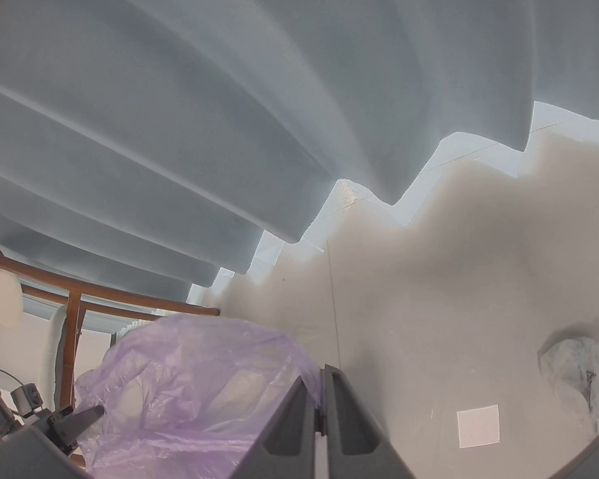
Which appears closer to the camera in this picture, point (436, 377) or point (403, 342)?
point (436, 377)

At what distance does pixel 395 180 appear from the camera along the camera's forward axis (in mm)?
279

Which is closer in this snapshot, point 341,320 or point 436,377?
point 436,377

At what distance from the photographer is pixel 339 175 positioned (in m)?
0.38

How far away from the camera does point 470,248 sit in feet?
0.78

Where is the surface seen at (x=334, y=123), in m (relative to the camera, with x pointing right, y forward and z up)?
(0.036, 0.217, 0.128)

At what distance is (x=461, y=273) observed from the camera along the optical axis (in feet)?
0.77

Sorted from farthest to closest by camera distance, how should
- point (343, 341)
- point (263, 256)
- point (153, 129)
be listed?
point (263, 256), point (343, 341), point (153, 129)

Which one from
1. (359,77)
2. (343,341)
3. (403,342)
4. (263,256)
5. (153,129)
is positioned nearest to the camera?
(359,77)

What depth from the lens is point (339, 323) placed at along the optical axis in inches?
13.01

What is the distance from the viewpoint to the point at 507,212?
21.3 cm

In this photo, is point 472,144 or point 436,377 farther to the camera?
point 472,144

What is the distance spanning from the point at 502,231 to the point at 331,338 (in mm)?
312

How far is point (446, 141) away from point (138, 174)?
1.757 ft

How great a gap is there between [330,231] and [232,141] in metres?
0.24

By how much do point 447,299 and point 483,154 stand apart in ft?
0.81

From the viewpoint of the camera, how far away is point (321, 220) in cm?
44.7

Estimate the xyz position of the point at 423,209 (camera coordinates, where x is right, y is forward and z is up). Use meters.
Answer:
(0.198, 0.306, 0.053)

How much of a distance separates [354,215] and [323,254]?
0.314 ft

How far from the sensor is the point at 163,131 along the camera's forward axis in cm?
22.3

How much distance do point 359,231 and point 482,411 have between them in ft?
1.10

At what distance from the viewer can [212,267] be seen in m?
0.60

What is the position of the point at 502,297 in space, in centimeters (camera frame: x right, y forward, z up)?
(25.3, 18.5, -6.6)
